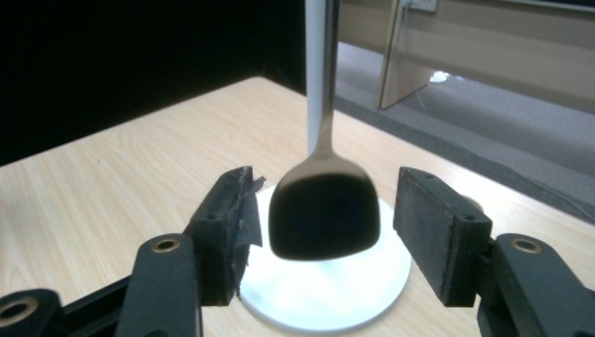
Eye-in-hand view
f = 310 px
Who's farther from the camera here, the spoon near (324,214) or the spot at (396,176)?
spot at (396,176)
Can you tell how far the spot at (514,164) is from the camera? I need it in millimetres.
1507
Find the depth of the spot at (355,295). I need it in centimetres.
29.6
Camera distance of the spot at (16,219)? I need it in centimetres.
40.1
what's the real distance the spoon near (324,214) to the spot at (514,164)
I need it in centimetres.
168.3
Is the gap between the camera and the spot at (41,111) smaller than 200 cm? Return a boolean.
true
